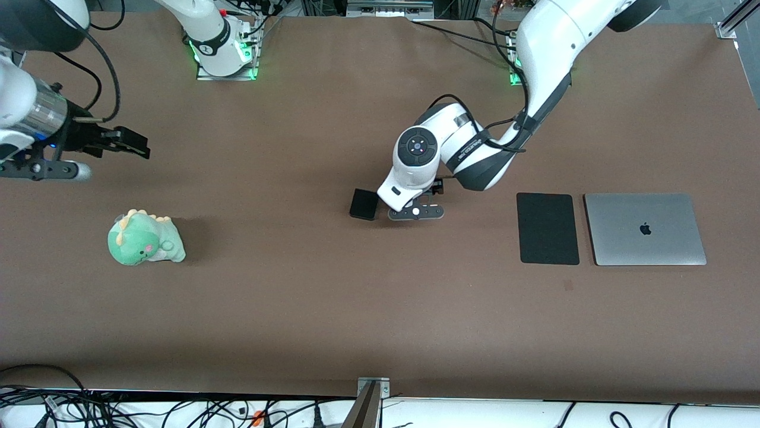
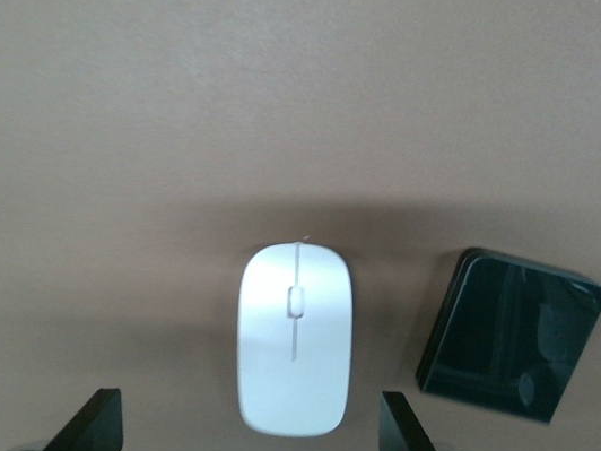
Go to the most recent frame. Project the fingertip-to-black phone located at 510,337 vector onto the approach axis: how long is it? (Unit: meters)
0.066 metres
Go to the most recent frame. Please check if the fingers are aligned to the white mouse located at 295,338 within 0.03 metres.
Yes
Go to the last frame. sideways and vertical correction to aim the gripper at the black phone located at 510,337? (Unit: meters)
Right: 0.132 metres / up: 0.003 metres
